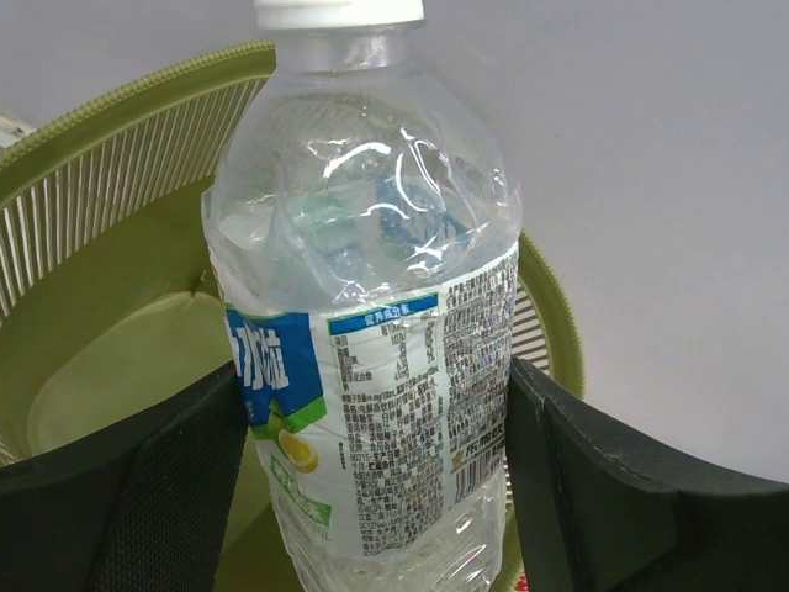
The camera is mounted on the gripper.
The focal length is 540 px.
**Question:** What distance lies between the bottle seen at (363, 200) and the tips of the gripper (cm)?
**Answer:** 6.4 centimeters

